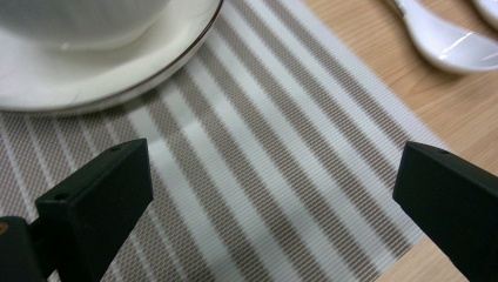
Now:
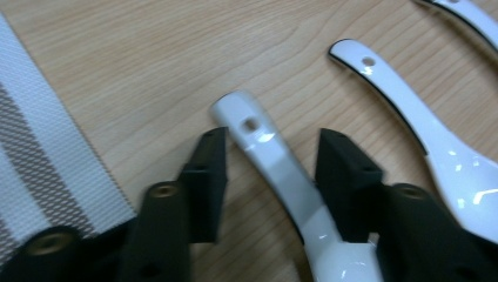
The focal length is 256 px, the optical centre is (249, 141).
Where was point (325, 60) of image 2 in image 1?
out of view
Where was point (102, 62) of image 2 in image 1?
out of view
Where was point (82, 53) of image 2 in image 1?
out of view
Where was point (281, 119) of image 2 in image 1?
out of view
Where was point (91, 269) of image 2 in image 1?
on the gripper
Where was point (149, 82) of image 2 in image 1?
out of view
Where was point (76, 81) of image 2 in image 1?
out of view
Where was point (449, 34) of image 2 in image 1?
out of view
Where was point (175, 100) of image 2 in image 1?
out of view
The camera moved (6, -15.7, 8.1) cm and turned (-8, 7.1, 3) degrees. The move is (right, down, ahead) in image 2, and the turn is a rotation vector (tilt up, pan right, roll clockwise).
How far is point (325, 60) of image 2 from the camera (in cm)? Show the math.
Match in image 1: out of view, so can't triangulate
Depth by eye: about 13.2 cm
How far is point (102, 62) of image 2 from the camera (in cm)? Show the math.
Match in image 1: out of view, so can't triangulate
Depth by eye: about 11.5 cm
